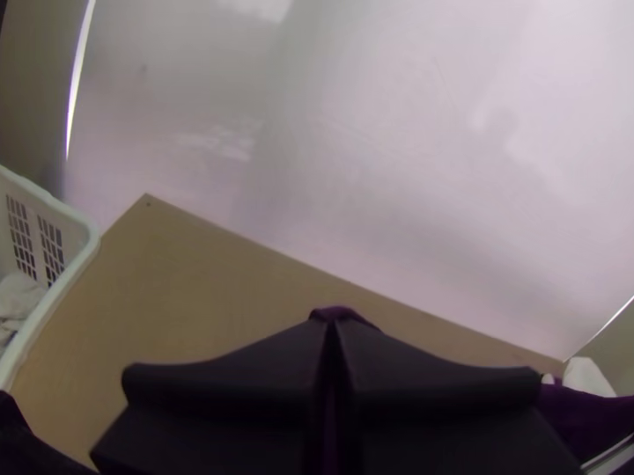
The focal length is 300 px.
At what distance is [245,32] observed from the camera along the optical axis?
434mm

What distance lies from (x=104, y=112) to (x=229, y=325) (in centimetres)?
57.7

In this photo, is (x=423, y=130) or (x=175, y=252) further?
(x=423, y=130)

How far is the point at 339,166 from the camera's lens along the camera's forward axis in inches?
22.00

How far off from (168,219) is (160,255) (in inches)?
3.37

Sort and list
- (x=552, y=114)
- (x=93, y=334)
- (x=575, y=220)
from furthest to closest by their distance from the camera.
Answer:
(x=575, y=220) → (x=552, y=114) → (x=93, y=334)

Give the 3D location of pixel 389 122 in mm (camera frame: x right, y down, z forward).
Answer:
(127, -205, 502)

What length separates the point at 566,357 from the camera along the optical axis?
841mm

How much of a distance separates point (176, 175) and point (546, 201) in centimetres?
82.0

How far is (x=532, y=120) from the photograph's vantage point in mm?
448

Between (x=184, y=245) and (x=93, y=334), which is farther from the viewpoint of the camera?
(x=184, y=245)

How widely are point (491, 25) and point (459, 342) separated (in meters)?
0.62

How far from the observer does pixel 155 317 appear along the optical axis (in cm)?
33.6

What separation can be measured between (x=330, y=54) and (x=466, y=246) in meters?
0.49

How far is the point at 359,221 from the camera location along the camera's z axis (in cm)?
61.7

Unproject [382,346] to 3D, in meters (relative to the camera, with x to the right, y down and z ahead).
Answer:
(0.015, 0.025, 0.066)

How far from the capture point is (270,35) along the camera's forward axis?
43.7 centimetres

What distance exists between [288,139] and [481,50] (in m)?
0.39

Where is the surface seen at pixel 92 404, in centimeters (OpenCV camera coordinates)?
(-23.8, 17.2, 21.7)

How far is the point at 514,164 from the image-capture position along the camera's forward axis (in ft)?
1.66

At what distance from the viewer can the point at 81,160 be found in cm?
60.4

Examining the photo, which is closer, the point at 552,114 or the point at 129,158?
the point at 552,114

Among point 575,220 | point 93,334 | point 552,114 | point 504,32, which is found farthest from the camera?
point 575,220
